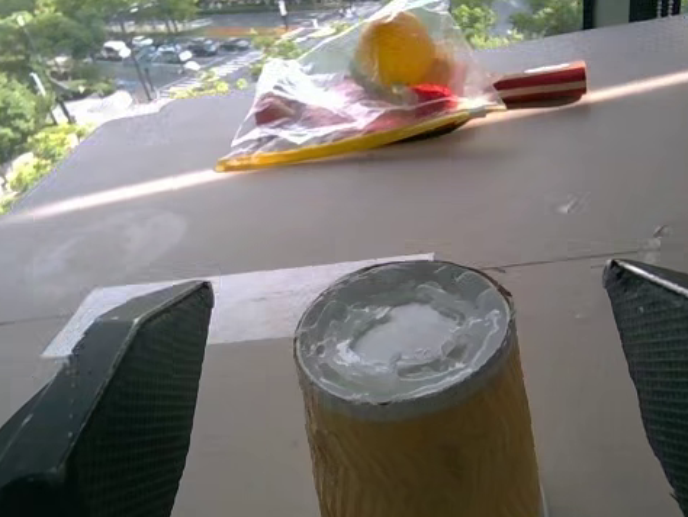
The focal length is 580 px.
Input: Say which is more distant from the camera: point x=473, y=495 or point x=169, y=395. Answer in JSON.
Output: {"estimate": "point x=473, y=495"}
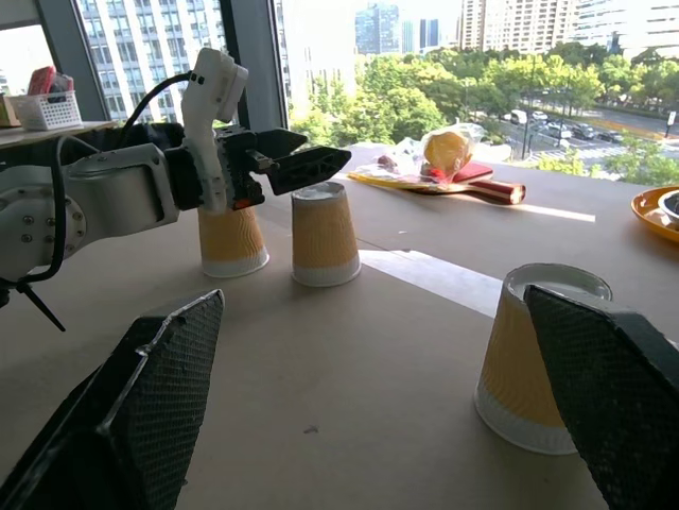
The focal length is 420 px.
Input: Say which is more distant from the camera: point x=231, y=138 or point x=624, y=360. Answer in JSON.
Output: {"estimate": "point x=231, y=138"}
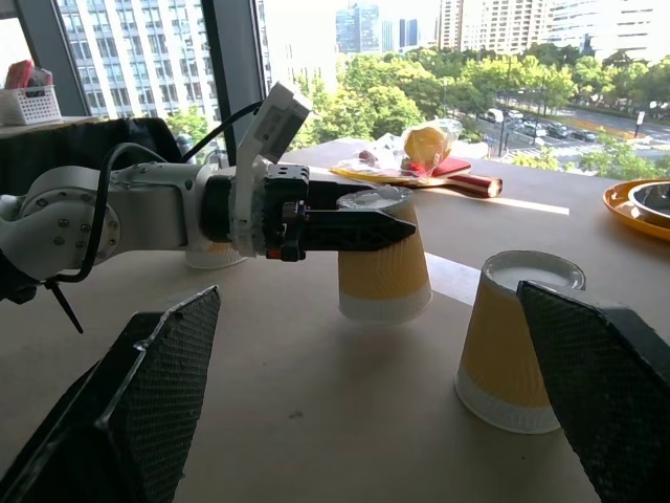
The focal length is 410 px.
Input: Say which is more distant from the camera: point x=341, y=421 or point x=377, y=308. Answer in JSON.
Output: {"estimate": "point x=377, y=308"}
